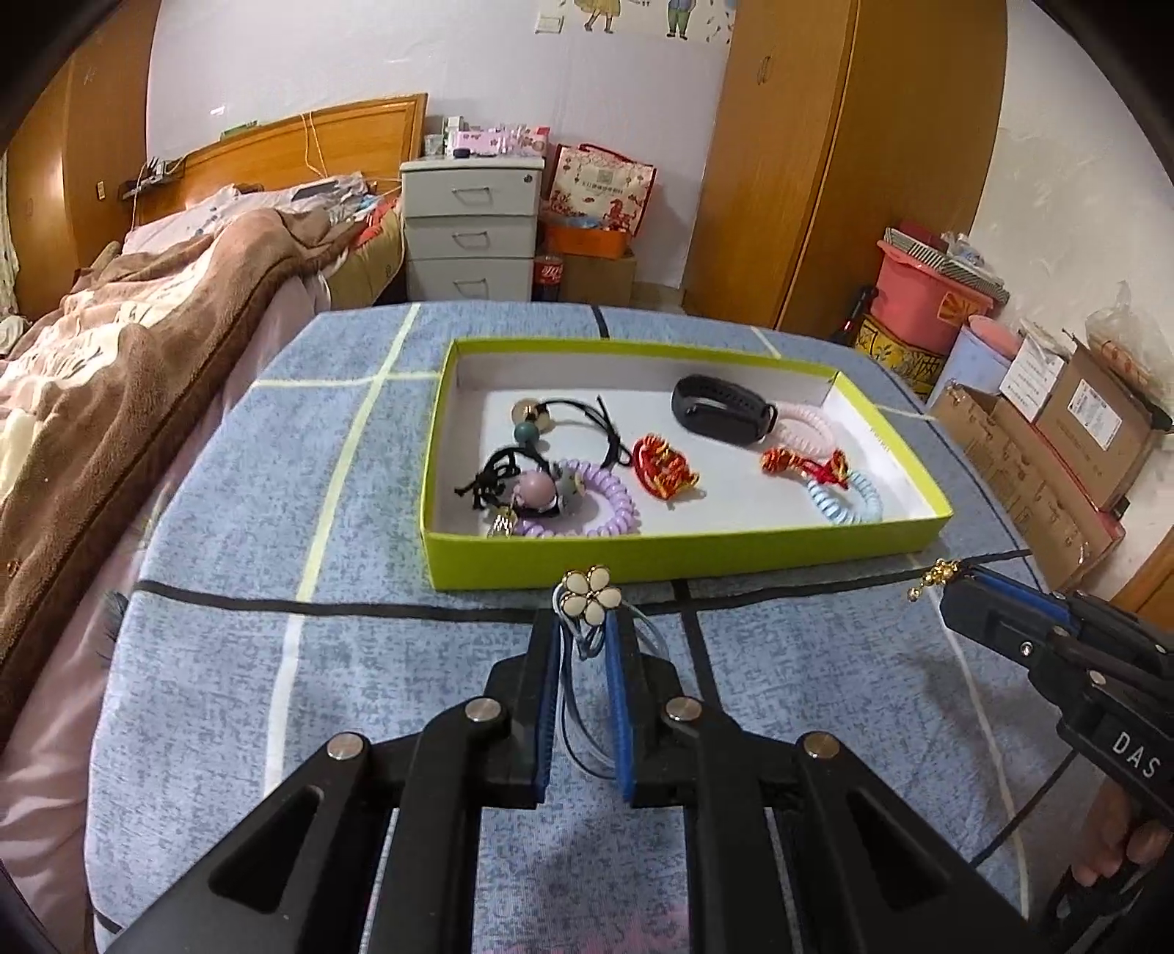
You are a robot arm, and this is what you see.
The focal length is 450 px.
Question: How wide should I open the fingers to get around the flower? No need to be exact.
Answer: 17 millimeters

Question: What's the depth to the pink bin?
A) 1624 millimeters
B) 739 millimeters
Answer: B

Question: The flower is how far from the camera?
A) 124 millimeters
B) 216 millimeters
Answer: A

